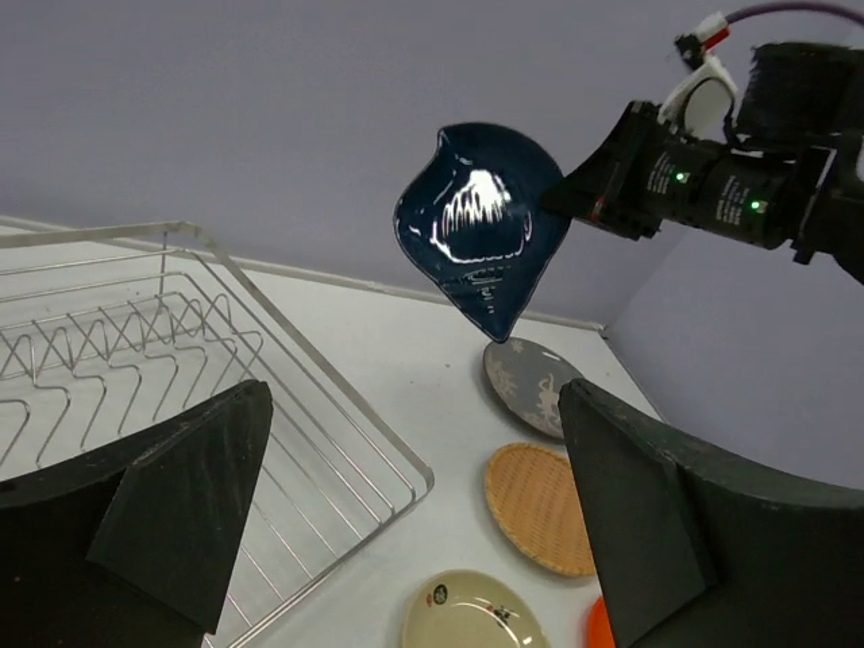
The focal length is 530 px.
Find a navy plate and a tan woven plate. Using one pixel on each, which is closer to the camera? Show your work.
Navy plate: at (469, 223), depth ≈ 48.4 cm
Tan woven plate: at (532, 498), depth ≈ 63.5 cm
Comparison: 48.4 < 63.5
Closer to the camera: navy plate
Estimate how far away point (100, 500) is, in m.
0.076
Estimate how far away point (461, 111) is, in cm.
72.0
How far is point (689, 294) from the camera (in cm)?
99.0
